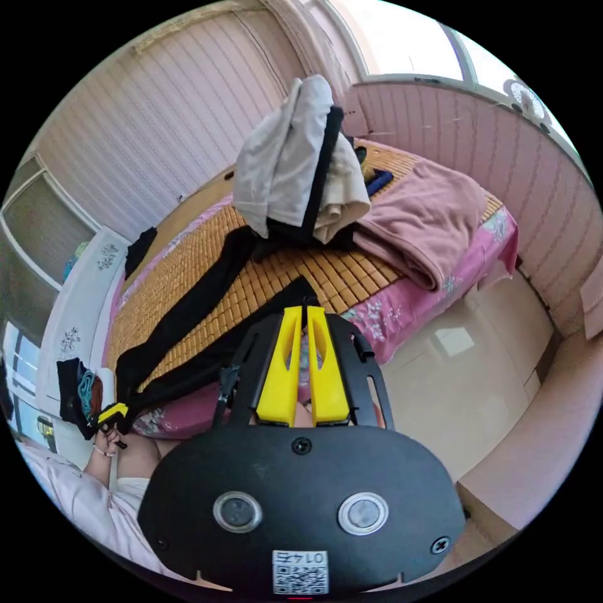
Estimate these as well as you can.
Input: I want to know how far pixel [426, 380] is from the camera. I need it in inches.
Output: 23.7 inches.
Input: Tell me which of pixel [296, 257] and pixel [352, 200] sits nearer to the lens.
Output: Pixel [352, 200].
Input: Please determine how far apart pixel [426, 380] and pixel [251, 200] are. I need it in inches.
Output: 34.2 inches.
